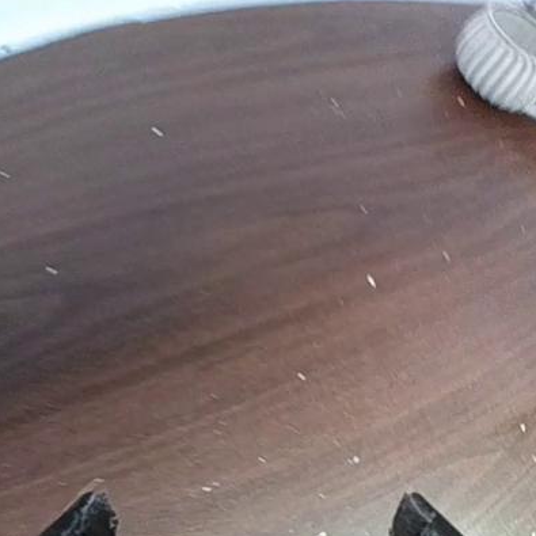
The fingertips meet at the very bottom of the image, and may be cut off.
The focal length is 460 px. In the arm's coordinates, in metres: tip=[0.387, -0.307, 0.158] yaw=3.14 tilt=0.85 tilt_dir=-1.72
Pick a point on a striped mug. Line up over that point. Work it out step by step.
Striped mug: pixel (512, 56)
Where the gripper would land: (205, 493)
Offset right in the image ≈ 0.241 m
Offset up in the image ≈ 0.320 m
Image right, in the arm's axes = (cos(yaw), sin(yaw)) = (cos(3.14), sin(3.14)) = (-1.000, 0.002)
Image up, in the arm's axes = (-sin(yaw), cos(yaw)) = (-0.002, -1.000)
Move = offset right × image right + offset up × image up = 0.241 × (-1.000, 0.002) + 0.320 × (-0.002, -1.000) = (-0.242, -0.320) m
New position = tip + move = (0.387, -0.307) + (-0.242, -0.320) = (0.145, -0.627) m
Length of the move = √((-0.242)² + (-0.320)²) = 0.401 m
Lined up already (within 0.02 m)? 0.401 ≥ 0.02, so no
